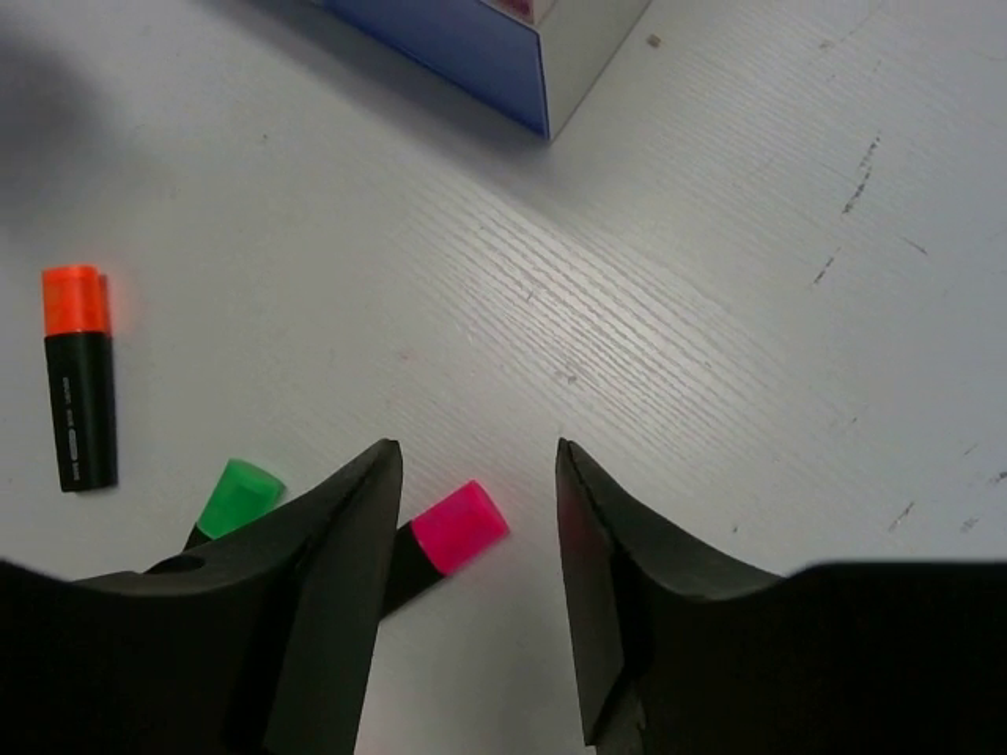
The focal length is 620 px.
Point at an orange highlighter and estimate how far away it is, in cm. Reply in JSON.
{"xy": [74, 291], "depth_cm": 28.4}
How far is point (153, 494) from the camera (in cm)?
28.4
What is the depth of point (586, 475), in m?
0.12
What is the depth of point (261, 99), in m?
0.30
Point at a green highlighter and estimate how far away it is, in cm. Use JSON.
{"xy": [246, 494], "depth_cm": 26.3}
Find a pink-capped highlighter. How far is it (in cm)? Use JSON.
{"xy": [435, 546], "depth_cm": 24.9}
